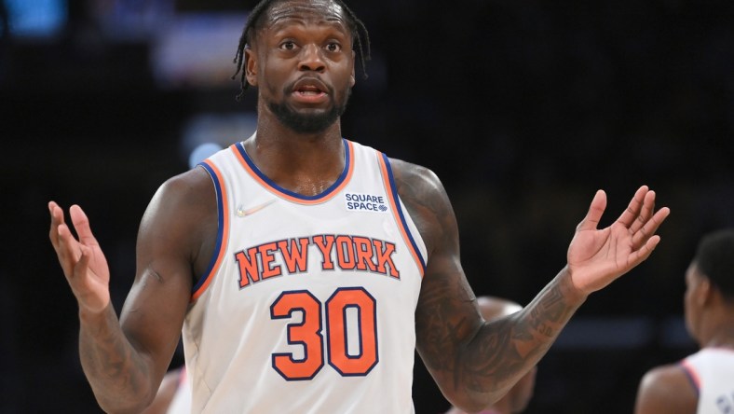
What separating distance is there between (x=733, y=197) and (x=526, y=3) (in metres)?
5.77

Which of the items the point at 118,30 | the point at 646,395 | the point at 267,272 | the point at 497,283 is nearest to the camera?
the point at 267,272

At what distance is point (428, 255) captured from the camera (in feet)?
22.9

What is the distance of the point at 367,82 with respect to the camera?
88.4ft

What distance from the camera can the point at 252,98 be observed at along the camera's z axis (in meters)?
28.7

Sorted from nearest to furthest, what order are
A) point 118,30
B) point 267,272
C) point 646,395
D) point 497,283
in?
point 267,272 < point 646,395 < point 497,283 < point 118,30

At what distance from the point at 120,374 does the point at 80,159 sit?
23.8 meters

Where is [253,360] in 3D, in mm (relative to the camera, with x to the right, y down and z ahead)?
(-335, 453, 6359)

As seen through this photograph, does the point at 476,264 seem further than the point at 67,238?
Yes

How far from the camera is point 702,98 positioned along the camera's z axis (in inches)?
933

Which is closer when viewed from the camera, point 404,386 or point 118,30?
point 404,386

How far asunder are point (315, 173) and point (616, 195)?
14.5 metres

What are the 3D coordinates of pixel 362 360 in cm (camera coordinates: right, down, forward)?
(-1, 46, 643)

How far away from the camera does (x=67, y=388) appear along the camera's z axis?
20562mm

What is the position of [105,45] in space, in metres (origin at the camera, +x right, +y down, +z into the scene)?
(-3.35, -2.07, 27.55)

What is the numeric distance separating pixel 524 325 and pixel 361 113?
1884cm

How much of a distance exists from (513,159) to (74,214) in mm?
17686

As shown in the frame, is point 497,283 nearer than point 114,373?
No

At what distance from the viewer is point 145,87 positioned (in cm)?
2917

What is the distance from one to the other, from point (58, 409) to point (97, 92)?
9.38 meters

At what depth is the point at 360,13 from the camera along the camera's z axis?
27.0 metres

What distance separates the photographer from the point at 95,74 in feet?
92.3

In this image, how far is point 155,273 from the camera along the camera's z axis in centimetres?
636
